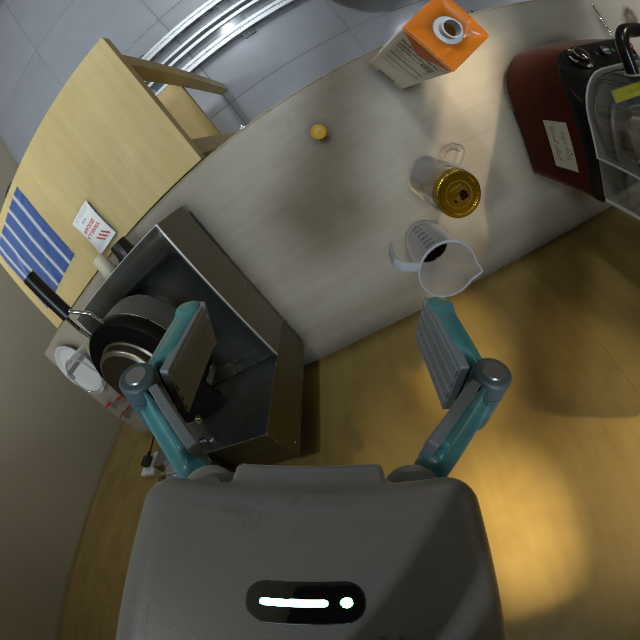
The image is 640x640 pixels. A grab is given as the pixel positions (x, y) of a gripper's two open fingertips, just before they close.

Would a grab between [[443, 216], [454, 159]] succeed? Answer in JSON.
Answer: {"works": true}

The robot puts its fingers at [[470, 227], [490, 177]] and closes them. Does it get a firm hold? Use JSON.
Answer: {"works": false, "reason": "misses"}

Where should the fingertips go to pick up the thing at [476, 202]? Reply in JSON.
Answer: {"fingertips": [[435, 214], [463, 163]]}

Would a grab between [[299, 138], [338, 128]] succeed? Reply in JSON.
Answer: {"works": true}

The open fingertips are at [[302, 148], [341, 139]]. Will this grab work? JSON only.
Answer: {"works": false, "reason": "slips"}

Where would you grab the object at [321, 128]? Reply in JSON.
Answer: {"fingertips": [[303, 130], [333, 134]]}

